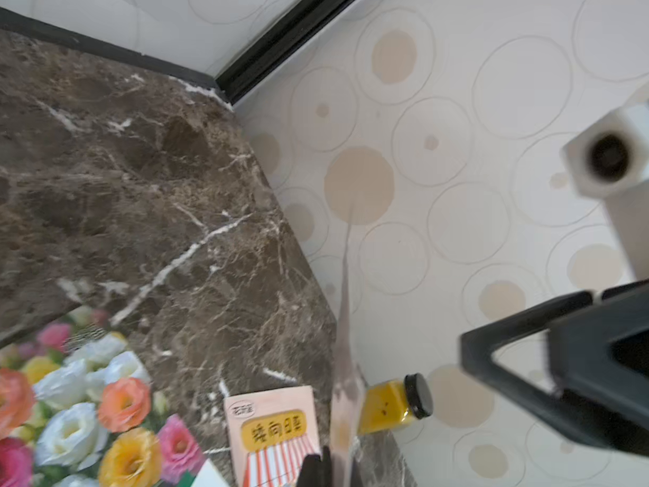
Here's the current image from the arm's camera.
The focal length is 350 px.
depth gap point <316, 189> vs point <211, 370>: 10 in
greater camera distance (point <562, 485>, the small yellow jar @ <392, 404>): point <562, 485>
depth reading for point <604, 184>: 7 in
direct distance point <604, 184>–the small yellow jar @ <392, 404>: 11 in
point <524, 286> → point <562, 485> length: 12 in
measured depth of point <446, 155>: 19 in
